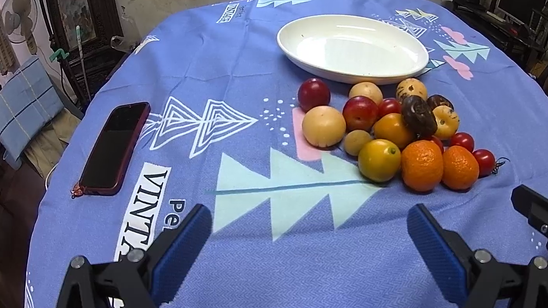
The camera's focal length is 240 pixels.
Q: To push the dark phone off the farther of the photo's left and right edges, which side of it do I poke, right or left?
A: left
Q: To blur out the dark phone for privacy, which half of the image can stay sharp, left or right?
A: right
